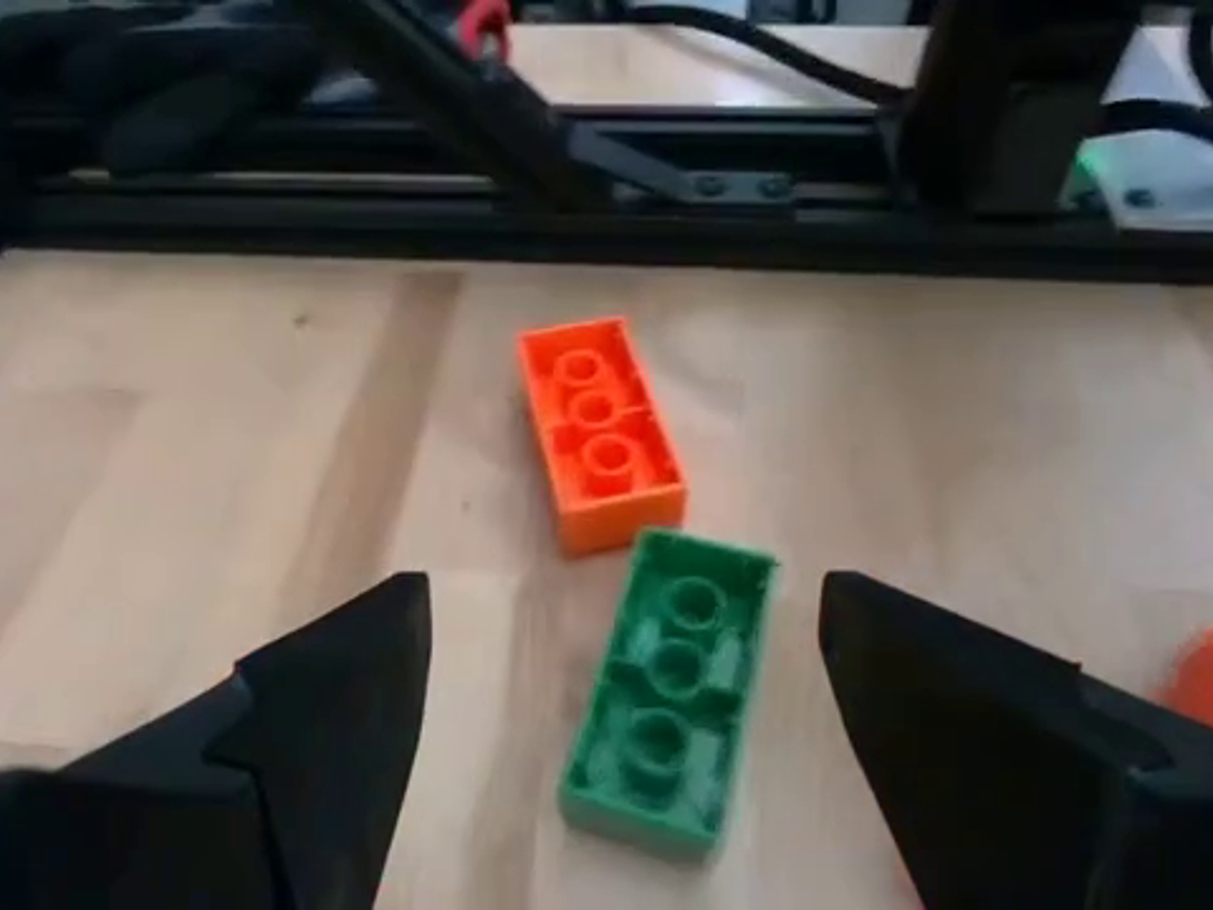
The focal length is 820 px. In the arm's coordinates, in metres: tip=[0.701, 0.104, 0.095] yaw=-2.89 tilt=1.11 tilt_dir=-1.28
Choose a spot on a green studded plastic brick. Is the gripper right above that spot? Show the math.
Green studded plastic brick: at (650, 772)
Where the gripper would land: (642, 801)
Offset right in the image ≈ 0.002 m
Offset up in the image ≈ 0.005 m
Image right, in the arm's axes = (cos(yaw), sin(yaw)) = (cos(-2.89), sin(-2.89)) = (-0.969, -0.249)
Image up, in the arm's axes = (-sin(yaw), cos(yaw)) = (0.249, -0.969)
Move = offset right × image right + offset up × image up = 0.002 × (-0.969, -0.249) + 0.005 × (0.249, -0.969) = (-0.001, -0.005) m
Target = tip + move = (0.701, 0.104) + (-0.001, -0.005) = (0.700, 0.099) m
Distance to move = √((-0.001)² + (-0.005)²) = 0.005 m
Lined up (within 0.02 m)? 0.005 < 0.02, so yes
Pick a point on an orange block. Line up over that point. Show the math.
Orange block: at (617, 484)
Where the gripper would land: (642, 801)
Offset right in the image ≈ 0.000 m
Offset up in the image ≈ 0.074 m
Image right, in the arm's axes = (cos(yaw), sin(yaw)) = (cos(-2.89), sin(-2.89)) = (-0.969, -0.249)
Image up, in the arm's axes = (-sin(yaw), cos(yaw)) = (0.249, -0.969)
Move = offset right × image right + offset up × image up = 0.000 × (-0.969, -0.249) + 0.074 × (0.249, -0.969) = (0.018, -0.072) m
Target = tip + move = (0.701, 0.104) + (0.018, -0.072) = (0.719, 0.032) m
Distance to move = √(0.018² + (-0.072)²) = 0.074 m
Lined up before the move (within 0.02 m)? 0.074 ≥ 0.02, so no
